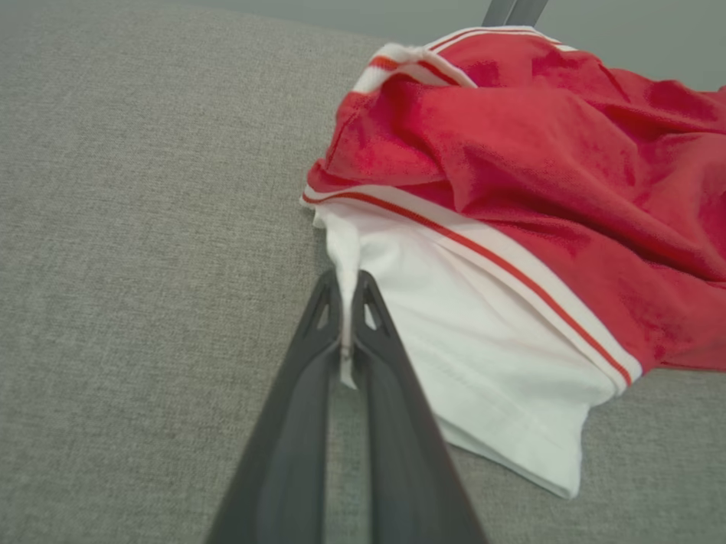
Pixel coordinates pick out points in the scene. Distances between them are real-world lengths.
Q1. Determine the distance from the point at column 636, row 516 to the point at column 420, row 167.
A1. Roughly 14.8 cm.

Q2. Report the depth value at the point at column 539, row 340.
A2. Roughly 15.4 cm.

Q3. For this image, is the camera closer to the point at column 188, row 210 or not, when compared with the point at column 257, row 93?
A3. Yep.

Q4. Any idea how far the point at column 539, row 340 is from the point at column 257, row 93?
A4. Roughly 19.7 cm.

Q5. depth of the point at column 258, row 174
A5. Roughly 17.9 cm.

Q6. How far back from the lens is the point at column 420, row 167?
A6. Roughly 14.1 cm.

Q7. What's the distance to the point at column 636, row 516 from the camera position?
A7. Roughly 13.8 cm.

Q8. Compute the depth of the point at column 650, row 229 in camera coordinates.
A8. Roughly 15.6 cm.

